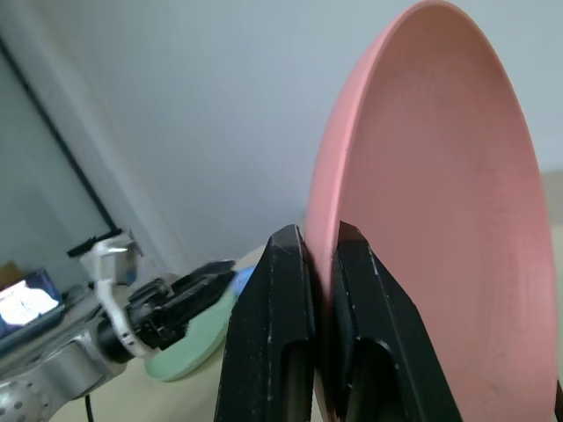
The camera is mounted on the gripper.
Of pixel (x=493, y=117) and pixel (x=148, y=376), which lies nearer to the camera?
pixel (x=493, y=117)
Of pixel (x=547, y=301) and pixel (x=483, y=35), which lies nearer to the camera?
pixel (x=483, y=35)
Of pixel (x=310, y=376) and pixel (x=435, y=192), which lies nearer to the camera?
pixel (x=310, y=376)
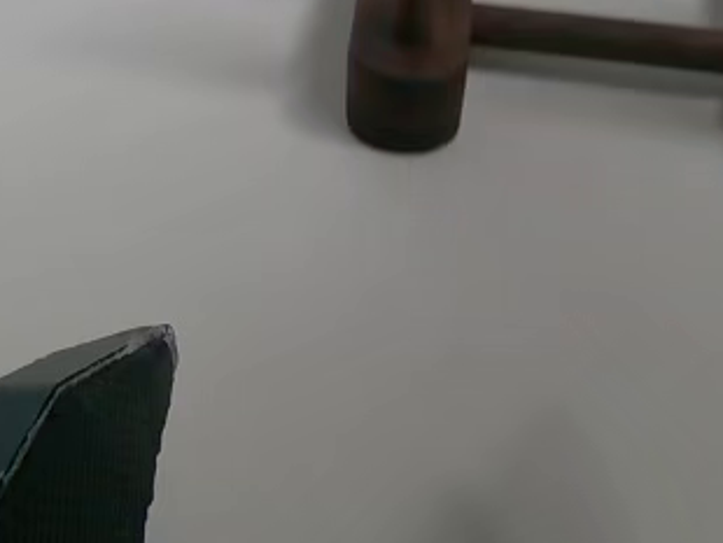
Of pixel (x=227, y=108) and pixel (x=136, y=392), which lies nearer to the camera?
pixel (x=136, y=392)
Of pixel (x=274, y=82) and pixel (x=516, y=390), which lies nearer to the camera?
pixel (x=516, y=390)
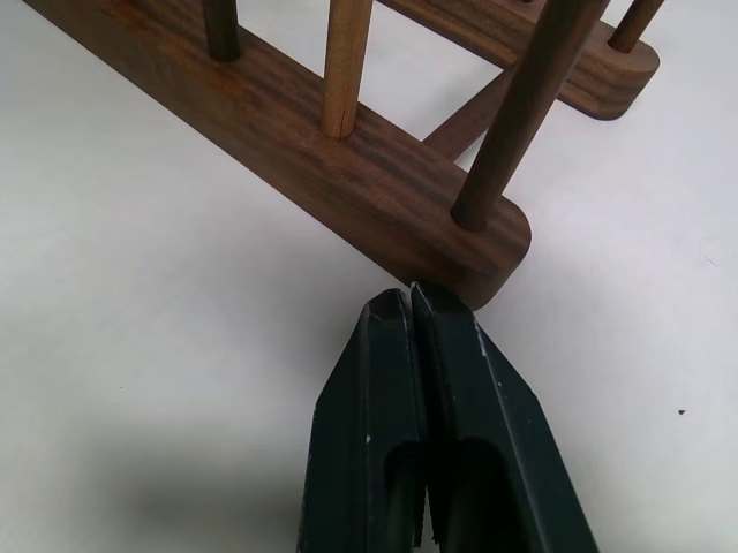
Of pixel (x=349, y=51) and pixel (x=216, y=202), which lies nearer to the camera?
pixel (x=349, y=51)
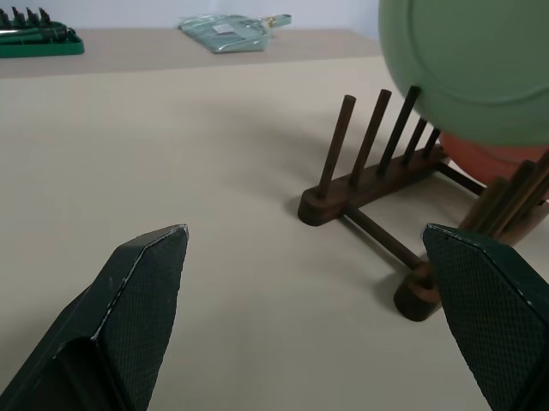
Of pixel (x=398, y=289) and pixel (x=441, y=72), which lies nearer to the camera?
pixel (x=398, y=289)
